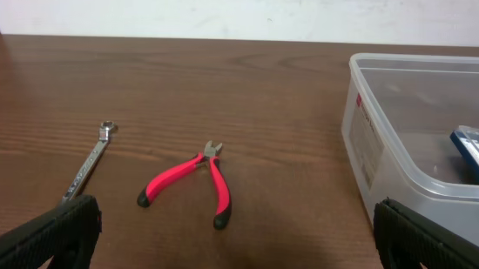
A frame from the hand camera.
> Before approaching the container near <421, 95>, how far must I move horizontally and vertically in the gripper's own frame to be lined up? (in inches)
To center the container near <421, 95> on the tool axis, the gripper moves 8.3 inches to the right and 2.0 inches down.
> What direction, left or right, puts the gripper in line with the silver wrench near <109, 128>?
That's left.
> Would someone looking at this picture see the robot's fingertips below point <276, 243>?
No.
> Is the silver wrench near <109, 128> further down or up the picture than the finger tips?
In the picture, the silver wrench near <109, 128> appears further up.
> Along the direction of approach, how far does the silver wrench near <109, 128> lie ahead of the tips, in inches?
Estimated 9.0 inches.
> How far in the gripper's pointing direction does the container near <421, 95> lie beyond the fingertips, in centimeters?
22.8 centimeters ahead.
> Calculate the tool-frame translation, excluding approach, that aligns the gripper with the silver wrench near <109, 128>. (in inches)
It's 6.2 inches to the left and 3.8 inches down in the gripper's frame.
